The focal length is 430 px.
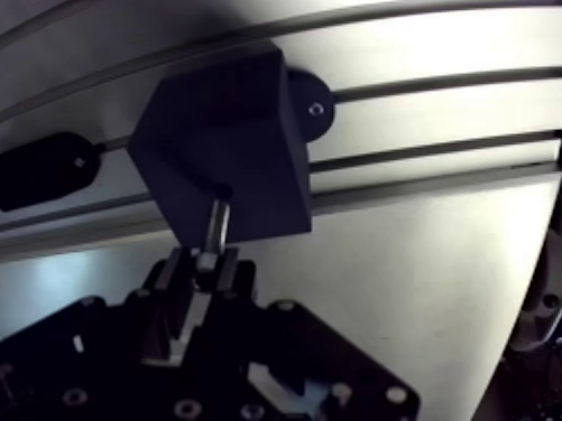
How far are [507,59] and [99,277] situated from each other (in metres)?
0.366

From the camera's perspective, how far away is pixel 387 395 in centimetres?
8.9

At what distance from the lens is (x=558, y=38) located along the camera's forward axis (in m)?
0.205

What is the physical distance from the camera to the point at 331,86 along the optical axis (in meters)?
0.244

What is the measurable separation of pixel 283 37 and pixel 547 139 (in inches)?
7.68

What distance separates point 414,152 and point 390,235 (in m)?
0.069

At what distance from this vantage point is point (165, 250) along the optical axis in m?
0.336

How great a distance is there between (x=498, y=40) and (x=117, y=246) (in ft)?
1.035

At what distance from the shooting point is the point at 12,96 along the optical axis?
0.245 m

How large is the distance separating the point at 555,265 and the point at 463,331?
4.95 inches

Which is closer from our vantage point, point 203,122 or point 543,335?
point 203,122

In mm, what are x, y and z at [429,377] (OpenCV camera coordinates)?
(186, 210, 489)

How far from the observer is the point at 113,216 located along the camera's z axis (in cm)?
32.4

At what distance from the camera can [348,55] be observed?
0.749ft

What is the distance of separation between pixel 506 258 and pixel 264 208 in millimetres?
231

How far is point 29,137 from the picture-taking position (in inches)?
10.60

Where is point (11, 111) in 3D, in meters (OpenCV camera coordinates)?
(-0.193, -0.072, 0.259)

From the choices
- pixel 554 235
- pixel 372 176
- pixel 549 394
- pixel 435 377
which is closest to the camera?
pixel 372 176

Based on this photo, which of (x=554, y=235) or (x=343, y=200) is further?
(x=554, y=235)

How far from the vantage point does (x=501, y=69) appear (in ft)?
0.761

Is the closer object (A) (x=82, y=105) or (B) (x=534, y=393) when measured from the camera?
(A) (x=82, y=105)

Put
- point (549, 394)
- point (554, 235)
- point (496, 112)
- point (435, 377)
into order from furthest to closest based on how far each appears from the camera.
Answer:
point (549, 394) → point (435, 377) → point (554, 235) → point (496, 112)

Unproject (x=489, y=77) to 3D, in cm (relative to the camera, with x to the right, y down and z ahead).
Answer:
(12.8, -8.3, 23.4)
